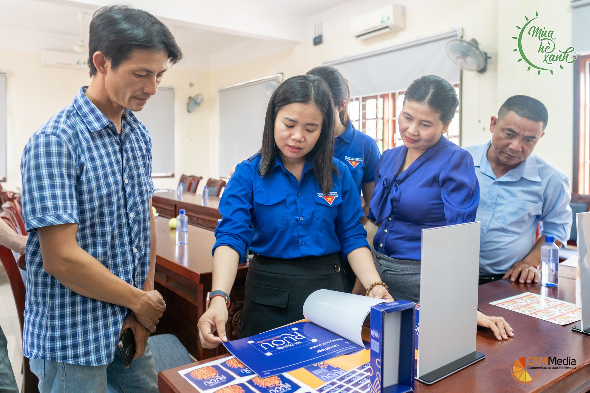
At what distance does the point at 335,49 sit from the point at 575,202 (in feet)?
11.9

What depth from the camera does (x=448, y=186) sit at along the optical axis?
140cm

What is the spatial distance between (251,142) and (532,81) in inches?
188

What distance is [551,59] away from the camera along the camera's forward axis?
301cm

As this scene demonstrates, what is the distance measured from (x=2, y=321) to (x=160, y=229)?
158 centimetres

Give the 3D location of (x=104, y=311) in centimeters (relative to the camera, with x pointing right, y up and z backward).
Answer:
(-50, -30, -110)

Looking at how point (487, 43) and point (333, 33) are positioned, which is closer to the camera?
point (487, 43)

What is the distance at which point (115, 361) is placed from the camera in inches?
48.4

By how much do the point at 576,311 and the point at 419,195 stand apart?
627 millimetres

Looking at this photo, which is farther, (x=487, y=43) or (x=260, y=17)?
(x=260, y=17)

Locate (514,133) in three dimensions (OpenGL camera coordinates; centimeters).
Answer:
(92, 27, -179)

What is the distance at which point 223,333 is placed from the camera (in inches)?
40.1

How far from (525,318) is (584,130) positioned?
2919mm

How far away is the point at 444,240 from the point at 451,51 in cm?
356

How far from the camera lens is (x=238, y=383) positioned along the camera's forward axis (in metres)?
0.88

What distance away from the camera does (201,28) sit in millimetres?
5457

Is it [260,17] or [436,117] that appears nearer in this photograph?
[436,117]

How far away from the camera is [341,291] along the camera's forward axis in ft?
4.50

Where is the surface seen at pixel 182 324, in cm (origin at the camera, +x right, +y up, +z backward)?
(-72, -82, -271)

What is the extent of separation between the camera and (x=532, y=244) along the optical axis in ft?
6.16

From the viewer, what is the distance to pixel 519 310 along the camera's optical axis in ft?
4.57

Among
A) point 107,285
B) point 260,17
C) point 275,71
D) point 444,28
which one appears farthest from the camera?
point 275,71

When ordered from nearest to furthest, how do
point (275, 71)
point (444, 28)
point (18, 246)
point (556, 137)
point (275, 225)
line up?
1. point (275, 225)
2. point (18, 246)
3. point (556, 137)
4. point (444, 28)
5. point (275, 71)
